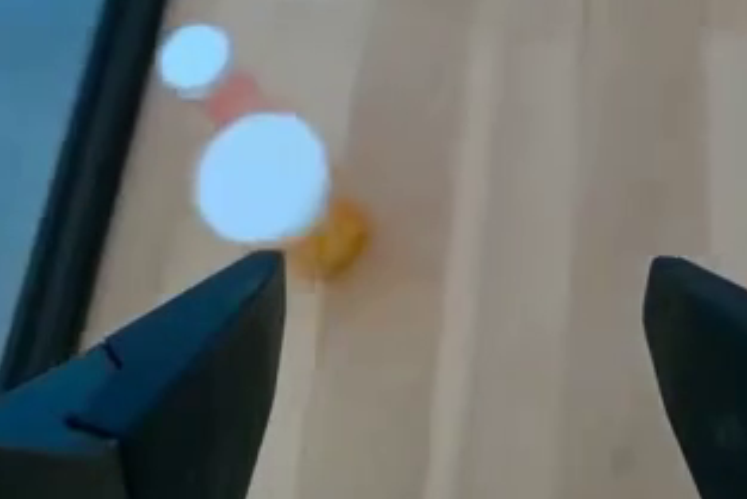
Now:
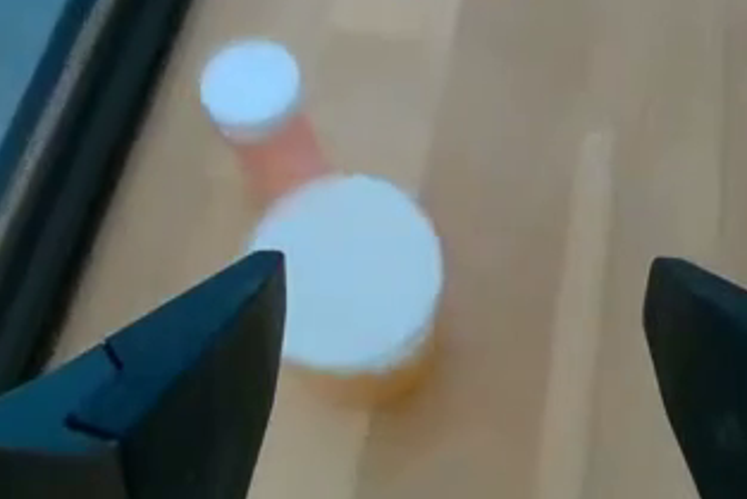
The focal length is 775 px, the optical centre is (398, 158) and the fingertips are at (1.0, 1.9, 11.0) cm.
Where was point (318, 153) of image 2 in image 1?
[261, 100]
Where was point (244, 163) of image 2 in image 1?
[207, 112]
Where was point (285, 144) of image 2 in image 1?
[229, 96]
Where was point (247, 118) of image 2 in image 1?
[194, 81]
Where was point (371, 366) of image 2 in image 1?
[285, 234]
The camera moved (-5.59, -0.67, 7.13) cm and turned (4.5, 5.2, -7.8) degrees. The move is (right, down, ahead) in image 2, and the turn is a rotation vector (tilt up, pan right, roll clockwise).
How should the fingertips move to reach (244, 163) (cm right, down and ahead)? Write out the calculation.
In image 1: (207, 112)
Lens distortion: small
With the camera's turn undone = (207, 112) rotated by (-4.5, -5.2, 7.8) degrees = (135, 141)
Disparity in x = 135 - 244 = -109 px
Pixels from centre = 135 - 398 = -263 px
Depth = (focal length × move right - pixels from centre × move ahead) / disparity = (775 × (-5.59) - (-263) × 7.13) / (-109) = (-4332.25 - (-1875.19)) / (-109) = -2457.06 / (-109) = 22.5 cm
Right of the camera = (x - centre x) × depth / focal length = (244 - 398) × 22.5 / 775 = -4.5 cm
Down from the camera = (y - centre y) × depth / focal length = (163 - 158) × 22.5 / 775 = 0.1 cm
From the fingertips = (right, down, depth) - fingertips = (-4.5, 0.1, 22.5) - (1.0, 1.9, 11.0) = (-5.5, -1.8, 11.5) cm
Between the fingers? no
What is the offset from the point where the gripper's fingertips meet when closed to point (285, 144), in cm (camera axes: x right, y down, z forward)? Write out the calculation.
In image 1: (229, 96)
Lens distortion: small
With the camera's turn undone = (229, 96) rotated by (-4.5, -5.2, 7.8) degrees = (161, 128)
Disparity in x = 161 - 285 = -124 px
Pixels from centre = 161 - 398 = -237 px
Depth = (focal length × move right - pixels from centre × move ahead) / disparity = (775 × (-5.59) - (-237) × 7.13) / (-124) = (-4332.25 - (-1689.81)) / (-124) = -2642.44 / (-124) = 21.3 cm
Right of the camera = (x - centre x) × depth / focal length = (285 - 398) × 21.3 / 775 = -3.1 cm
Down from the camera = (y - centre y) × depth / focal length = (144 - 158) × 21.3 / 775 = -0.4 cm
From the fingertips = (right, down, depth) - fingertips = (-3.1, -0.4, 21.3) - (1.0, 1.9, 11.0) = (-4.1, -2.3, 10.3) cm
Between the fingers? no
